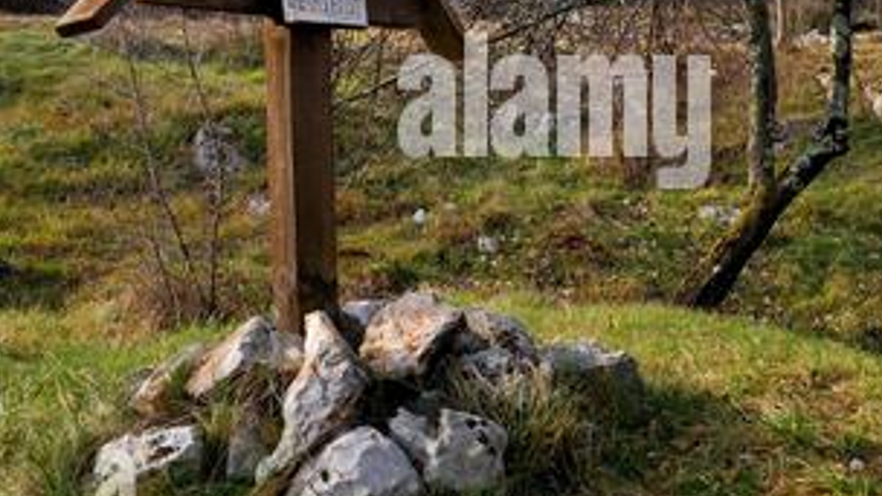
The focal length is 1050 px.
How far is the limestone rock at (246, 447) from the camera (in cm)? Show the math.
Edge pixels: (256, 406), (239, 480)
Real size ≈ 24.3 cm
Size in pixels = sqrt((256 - 239)^2 + (480 - 406)^2) = 76 px
Distance from the camera = focal length * real size / size in pixels = 1050 * 24.3 / 76 = 335.7 cm
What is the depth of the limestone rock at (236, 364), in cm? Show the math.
Edge pixels: (184, 384), (301, 343)
Real size ≈ 43.8 cm
Size in pixels = sqrt((301 - 184)^2 + (384 - 343)^2) = 124 px
Distance from the camera = focal length * real size / size in pixels = 1050 * 43.8 / 124 = 370.9 cm
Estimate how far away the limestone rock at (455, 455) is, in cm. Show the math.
Edge pixels: (389, 433), (506, 433)
Real size ≈ 37.5 cm
Size in pixels = 506 - 389 = 117 px
Distance from the camera = focal length * real size / size in pixels = 1050 * 37.5 / 117 = 336.5 cm
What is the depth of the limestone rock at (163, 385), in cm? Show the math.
Edge pixels: (201, 343), (139, 416)
Real size ≈ 34.2 cm
Size in pixels = sqrt((201 - 139)^2 + (416 - 343)^2) = 96 px
Distance from the camera = focal length * real size / size in pixels = 1050 * 34.2 / 96 = 374.1 cm
